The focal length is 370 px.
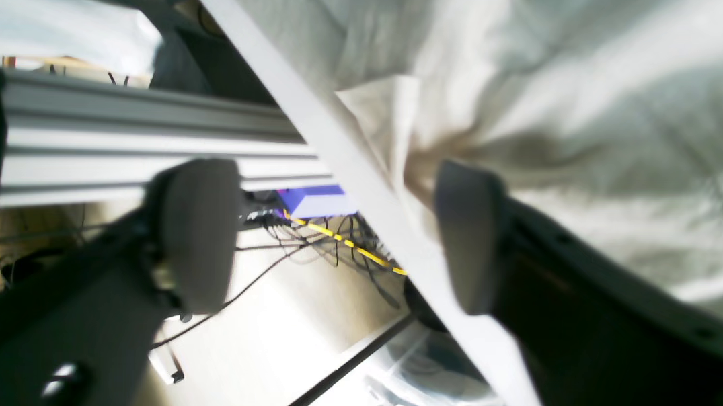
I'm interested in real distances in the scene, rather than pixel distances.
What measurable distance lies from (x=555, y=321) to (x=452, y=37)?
0.13 meters

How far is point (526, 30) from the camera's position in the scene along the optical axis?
15.1 centimetres

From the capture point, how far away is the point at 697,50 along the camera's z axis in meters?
0.13

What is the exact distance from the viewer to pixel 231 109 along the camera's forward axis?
1.035 ft

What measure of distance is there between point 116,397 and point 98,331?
0.049 ft

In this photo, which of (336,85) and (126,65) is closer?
(336,85)

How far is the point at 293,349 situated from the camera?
52.58 inches

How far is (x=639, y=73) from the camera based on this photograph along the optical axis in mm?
134

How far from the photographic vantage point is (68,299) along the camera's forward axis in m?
0.06

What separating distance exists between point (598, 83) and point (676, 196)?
47 millimetres

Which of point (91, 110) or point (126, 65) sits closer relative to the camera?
point (91, 110)

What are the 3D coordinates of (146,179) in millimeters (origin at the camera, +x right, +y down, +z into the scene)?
(-153, -17, 250)

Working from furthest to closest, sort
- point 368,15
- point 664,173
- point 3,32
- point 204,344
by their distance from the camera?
point 204,344
point 3,32
point 368,15
point 664,173

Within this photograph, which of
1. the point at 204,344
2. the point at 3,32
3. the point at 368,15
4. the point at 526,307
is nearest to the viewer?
the point at 526,307

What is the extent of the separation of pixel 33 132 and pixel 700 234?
29.4 cm

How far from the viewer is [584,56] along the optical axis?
0.14 metres

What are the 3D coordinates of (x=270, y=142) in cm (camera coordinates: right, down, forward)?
(-8.0, -5.2, 31.4)

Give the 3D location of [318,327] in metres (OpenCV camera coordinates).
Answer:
(-0.150, 0.427, 1.252)

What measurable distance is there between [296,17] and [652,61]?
0.19m

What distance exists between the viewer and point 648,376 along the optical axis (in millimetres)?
56

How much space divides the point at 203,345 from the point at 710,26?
1.95m

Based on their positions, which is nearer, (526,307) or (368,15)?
(526,307)

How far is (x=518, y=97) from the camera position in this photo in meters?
0.16
